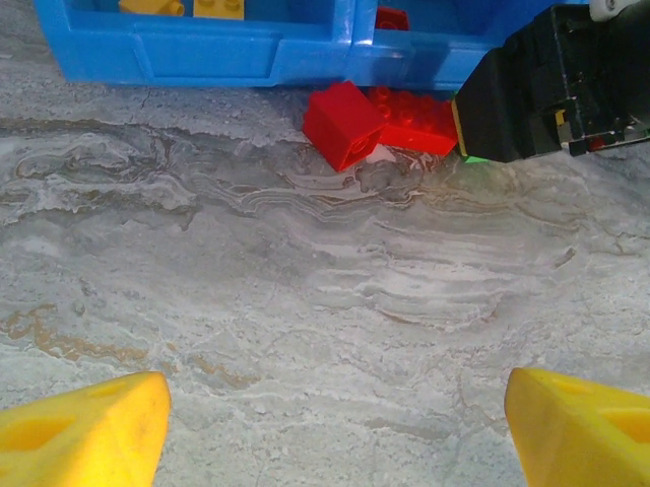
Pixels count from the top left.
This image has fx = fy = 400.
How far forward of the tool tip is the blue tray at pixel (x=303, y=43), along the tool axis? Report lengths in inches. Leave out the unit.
6.9
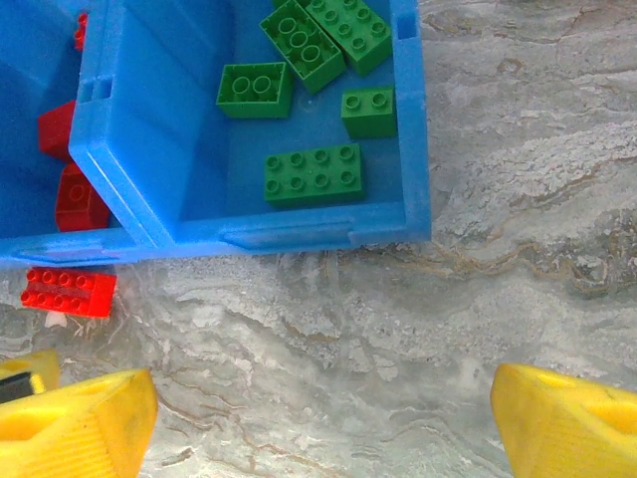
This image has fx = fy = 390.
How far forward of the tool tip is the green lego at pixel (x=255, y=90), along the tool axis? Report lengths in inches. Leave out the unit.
8.7
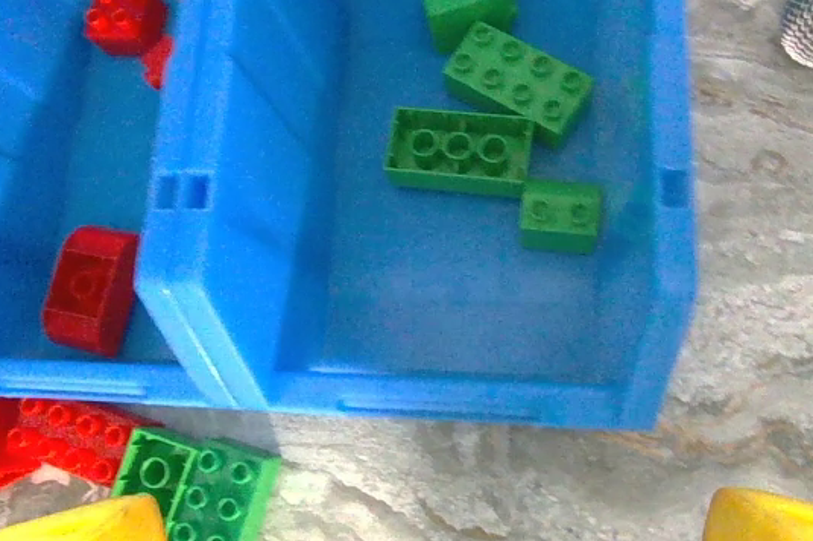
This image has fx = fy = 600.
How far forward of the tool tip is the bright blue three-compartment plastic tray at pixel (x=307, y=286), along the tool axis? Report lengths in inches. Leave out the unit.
6.7
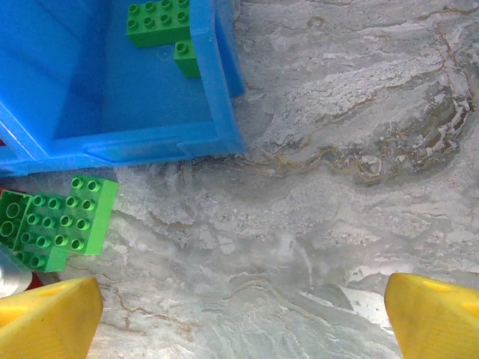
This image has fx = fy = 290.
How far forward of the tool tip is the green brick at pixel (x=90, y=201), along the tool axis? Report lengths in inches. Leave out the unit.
5.4
